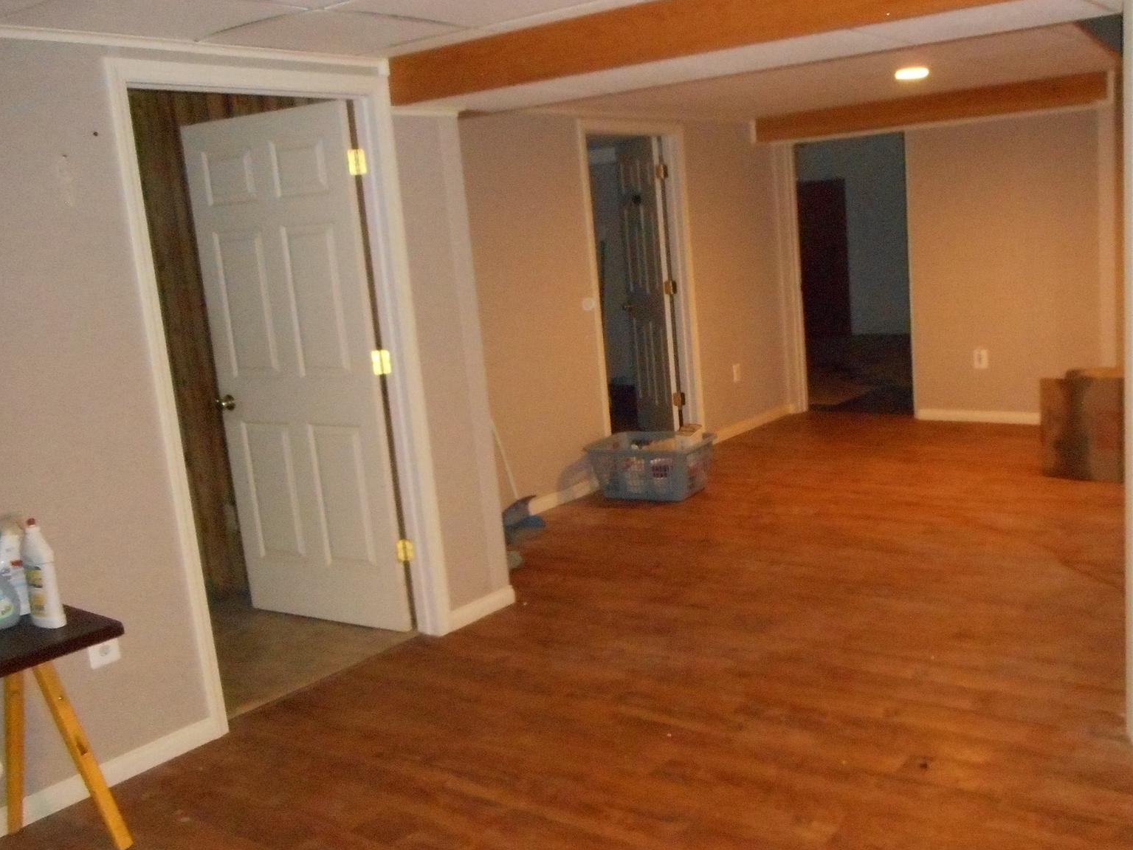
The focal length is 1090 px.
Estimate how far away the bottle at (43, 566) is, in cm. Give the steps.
Edges: (29, 518), (50, 628)
Physical size ≈ 27.1 cm
Size in the image = √((50 - 29)² + (628 - 518)²) = 112 px
Distance from the camera = focal length × physical size / size in the image = 1090 × 27.1 / 112 = 263.7 cm
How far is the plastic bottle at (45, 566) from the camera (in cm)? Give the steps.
Edges: (28, 518), (51, 628)
Physical size ≈ 27.1 cm
Size in the image = √((51 - 28)² + (628 - 518)²) = 112 px
Distance from the camera = focal length × physical size / size in the image = 1090 × 27.1 / 112 = 263.7 cm
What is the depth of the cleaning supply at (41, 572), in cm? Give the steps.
Edges: (29, 518), (51, 628)
Physical size ≈ 27.1 cm
Size in the image = √((51 - 29)² + (628 - 518)²) = 112 px
Distance from the camera = focal length × physical size / size in the image = 1090 × 27.1 / 112 = 263.7 cm
